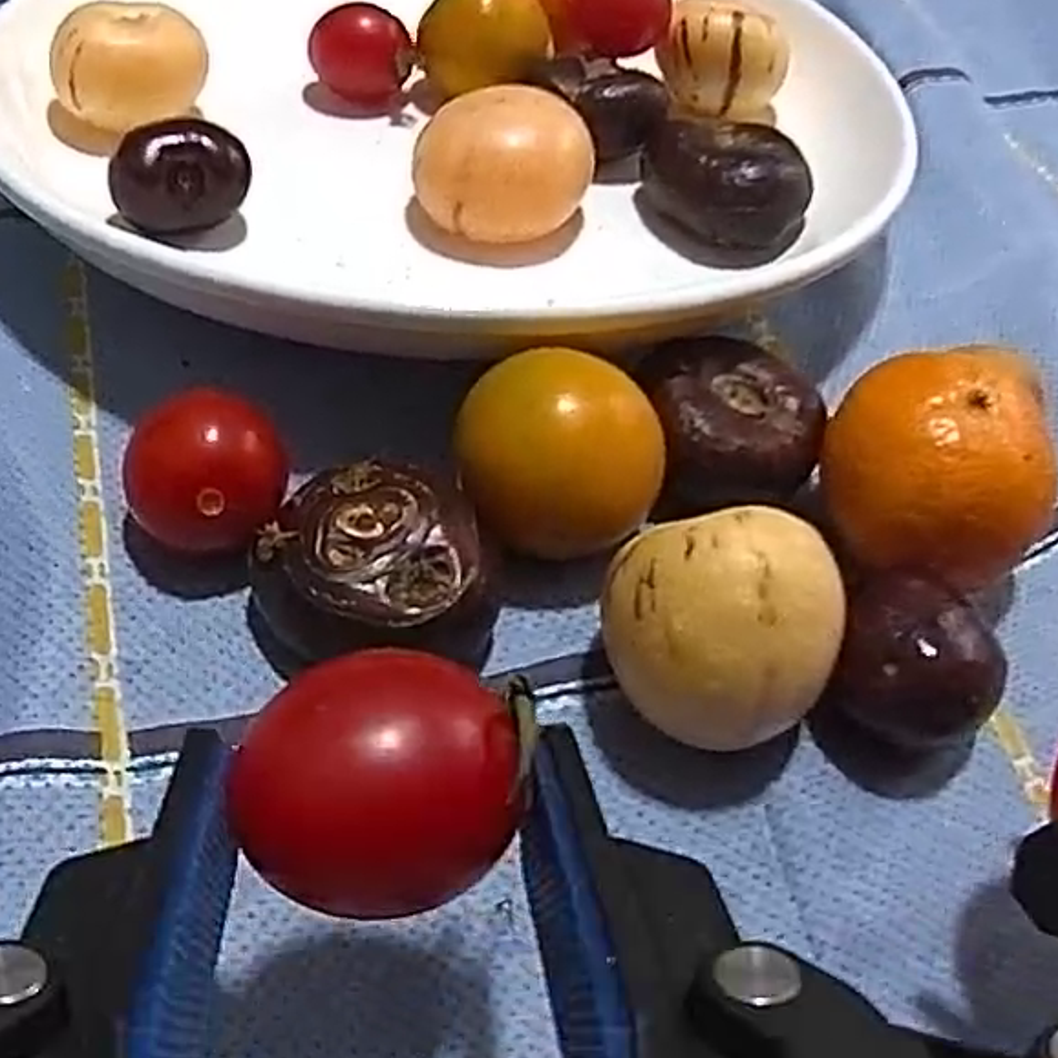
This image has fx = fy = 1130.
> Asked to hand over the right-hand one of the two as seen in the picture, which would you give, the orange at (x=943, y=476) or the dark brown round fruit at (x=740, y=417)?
the orange
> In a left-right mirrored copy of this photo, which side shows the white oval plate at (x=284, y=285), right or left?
right
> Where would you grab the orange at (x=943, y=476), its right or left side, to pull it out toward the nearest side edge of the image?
right
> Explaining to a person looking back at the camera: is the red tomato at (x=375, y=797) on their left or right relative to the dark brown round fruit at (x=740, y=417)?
right
